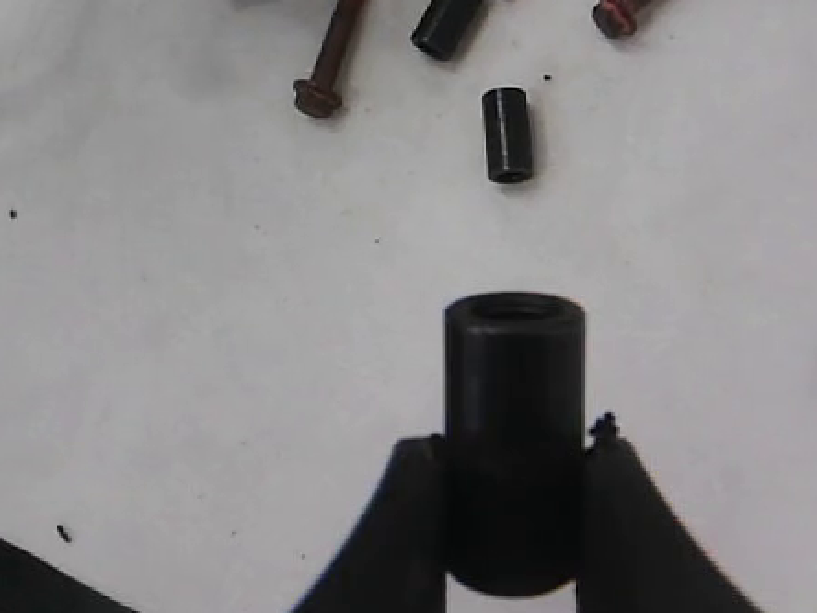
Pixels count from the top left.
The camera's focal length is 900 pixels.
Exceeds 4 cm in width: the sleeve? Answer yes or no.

no

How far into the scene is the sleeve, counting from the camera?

roughly 10.7 cm

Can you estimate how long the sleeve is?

roughly 3.6 cm

